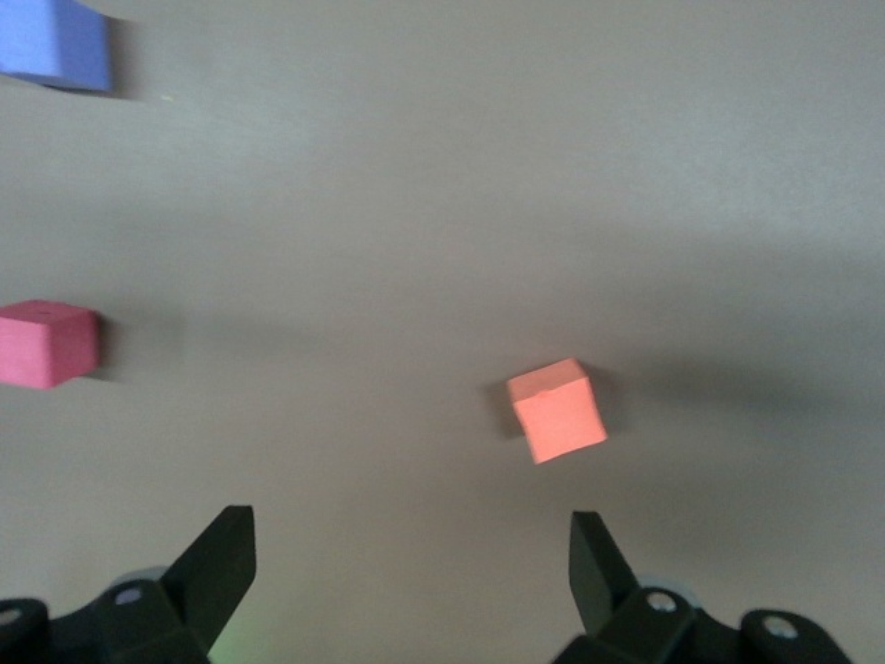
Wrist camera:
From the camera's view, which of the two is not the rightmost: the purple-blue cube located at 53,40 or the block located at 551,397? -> The purple-blue cube.
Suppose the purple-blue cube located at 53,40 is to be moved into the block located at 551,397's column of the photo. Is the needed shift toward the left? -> No.
